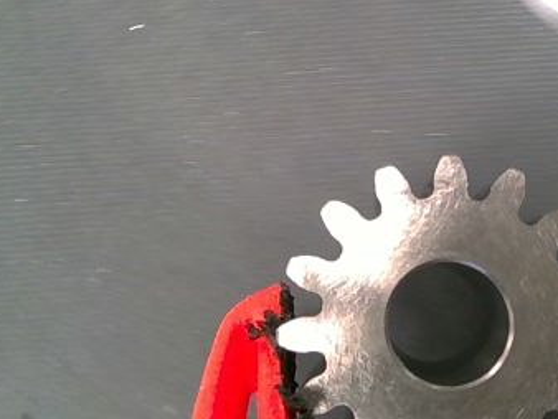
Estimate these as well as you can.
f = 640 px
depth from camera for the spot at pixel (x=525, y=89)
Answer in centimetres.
11.4 cm

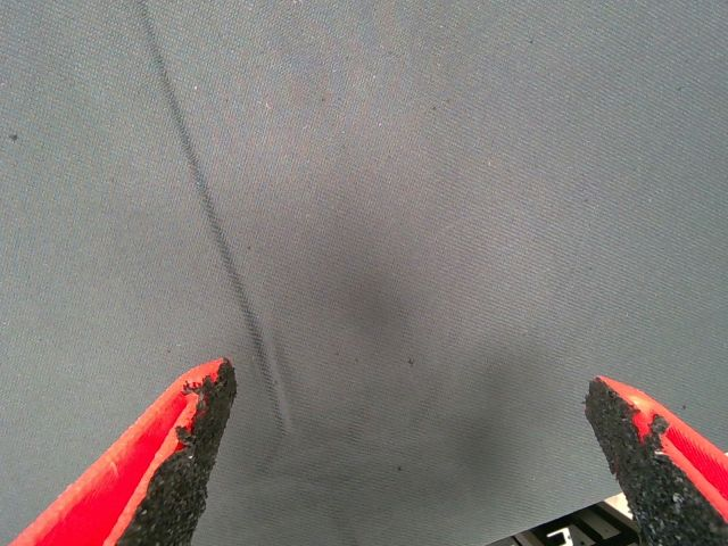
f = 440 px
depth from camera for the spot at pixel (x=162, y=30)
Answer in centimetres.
12.3 cm

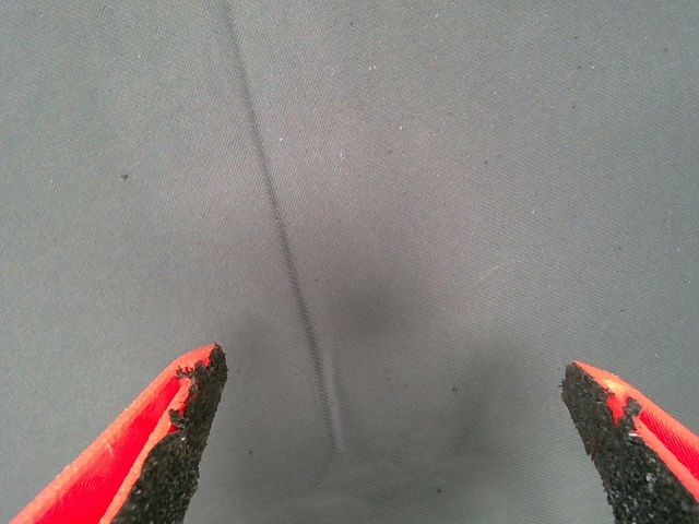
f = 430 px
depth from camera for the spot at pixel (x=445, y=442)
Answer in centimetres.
15.7 cm

